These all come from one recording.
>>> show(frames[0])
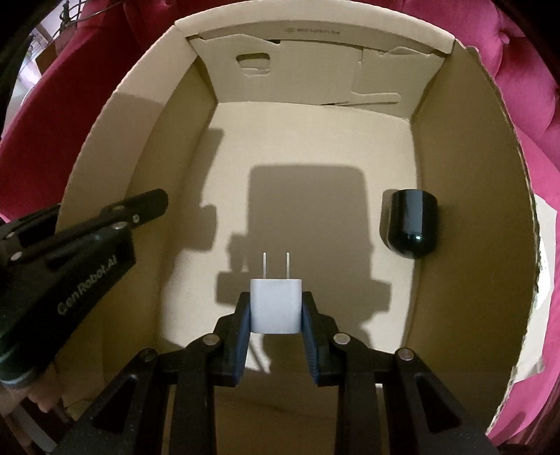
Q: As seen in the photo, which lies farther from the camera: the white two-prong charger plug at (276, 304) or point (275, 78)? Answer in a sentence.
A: It would be point (275, 78).
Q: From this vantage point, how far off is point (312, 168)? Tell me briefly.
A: About 170 mm.
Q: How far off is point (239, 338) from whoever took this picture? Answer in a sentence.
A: I'd say 79 mm.
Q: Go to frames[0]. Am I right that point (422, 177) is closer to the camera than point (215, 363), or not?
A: No
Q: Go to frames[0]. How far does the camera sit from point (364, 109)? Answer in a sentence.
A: Point (364, 109) sits about 171 mm away.
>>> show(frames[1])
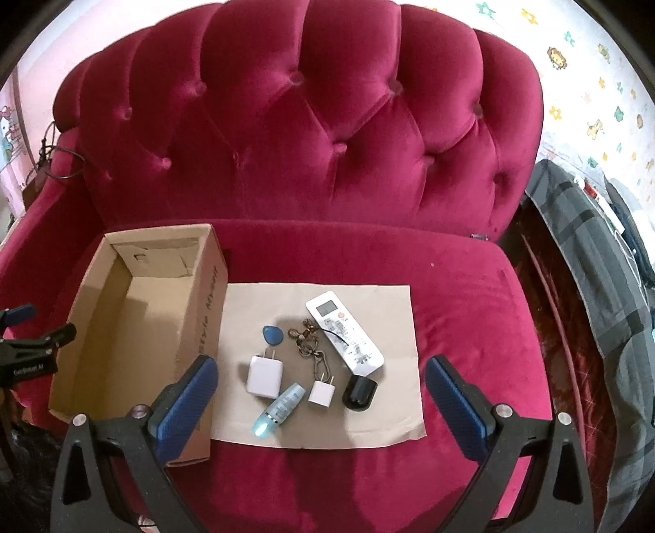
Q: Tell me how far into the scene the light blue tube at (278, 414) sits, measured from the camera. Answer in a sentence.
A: It's roughly 280 mm from the lens.
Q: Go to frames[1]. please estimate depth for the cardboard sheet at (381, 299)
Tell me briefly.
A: Estimated at 394 mm.
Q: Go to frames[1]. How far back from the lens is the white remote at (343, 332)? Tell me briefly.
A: 347 mm or so.
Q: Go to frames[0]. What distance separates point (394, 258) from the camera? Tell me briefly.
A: 148 mm, roughly.
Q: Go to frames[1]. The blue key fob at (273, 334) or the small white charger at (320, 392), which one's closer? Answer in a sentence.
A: Pretty sure it's the small white charger.
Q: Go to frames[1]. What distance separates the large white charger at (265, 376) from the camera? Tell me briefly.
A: 304 mm.
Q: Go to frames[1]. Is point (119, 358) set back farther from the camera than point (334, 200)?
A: No
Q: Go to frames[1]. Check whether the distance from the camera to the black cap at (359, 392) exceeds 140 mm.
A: Yes
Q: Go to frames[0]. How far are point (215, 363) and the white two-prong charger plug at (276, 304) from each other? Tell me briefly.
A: Roughly 49 mm in a straight line.
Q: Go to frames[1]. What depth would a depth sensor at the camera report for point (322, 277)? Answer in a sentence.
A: Point (322, 277) sits about 420 mm away.
